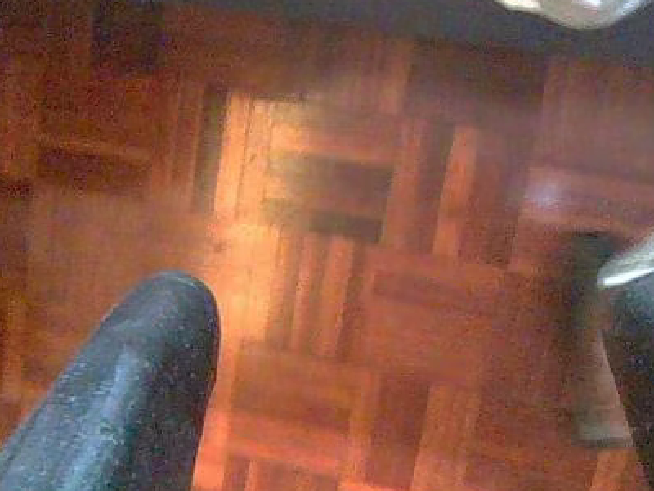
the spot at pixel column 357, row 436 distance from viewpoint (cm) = 70.0
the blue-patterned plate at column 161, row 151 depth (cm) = Not in frame
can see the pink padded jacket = No
